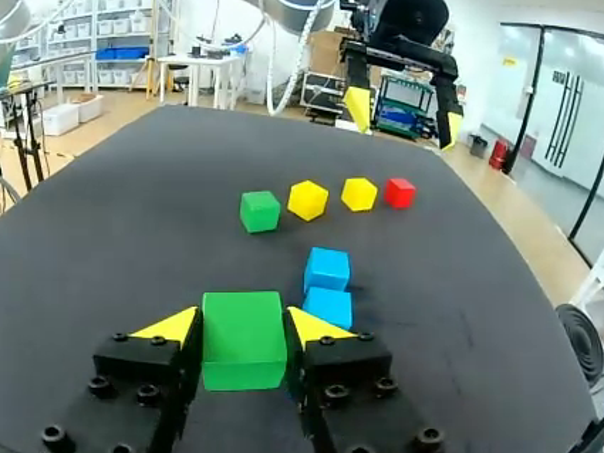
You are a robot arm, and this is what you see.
Prompt: Do you think point (174, 75) or the green cube at pixel (242, 348) is closer to the camera?
Response: The green cube at pixel (242, 348)

Prompt: Is the gap between the camera and point (451, 115) smaller than 0.19 meters?
Response: No

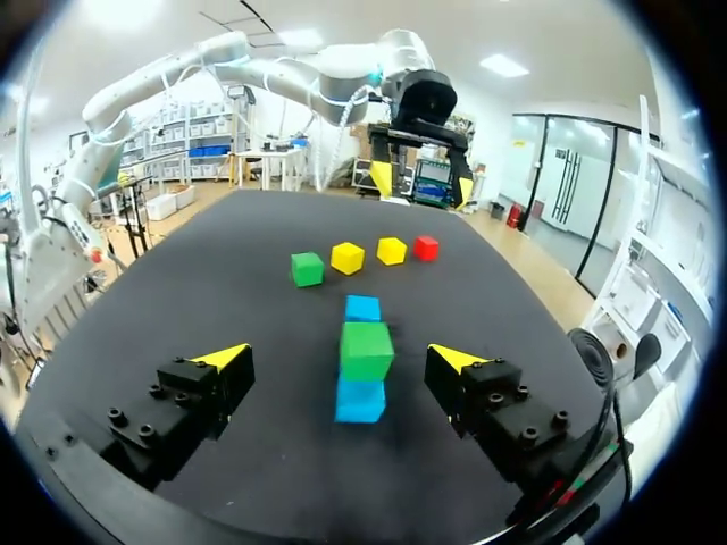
Prompt: Do you think the green cube at pixel (367, 349) or point (309, 69) is closer to the camera?
Response: The green cube at pixel (367, 349)

Prompt: Is the gap between the camera and point (193, 383) smaller than 0.03 meters?
Response: No

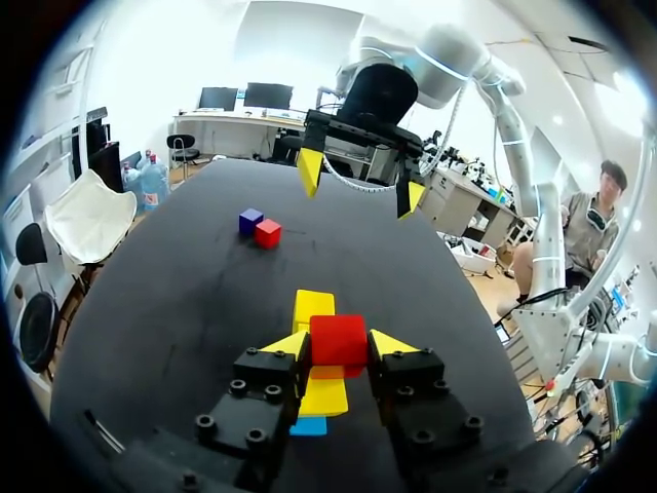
Prompt: Do you think the purple cube at pixel (249, 220) or the red cube at pixel (339, 339) is closer to the camera?
Response: The red cube

Prompt: Is the gap between the camera and point (177, 203) smaller than 0.5 meters?
Response: Yes

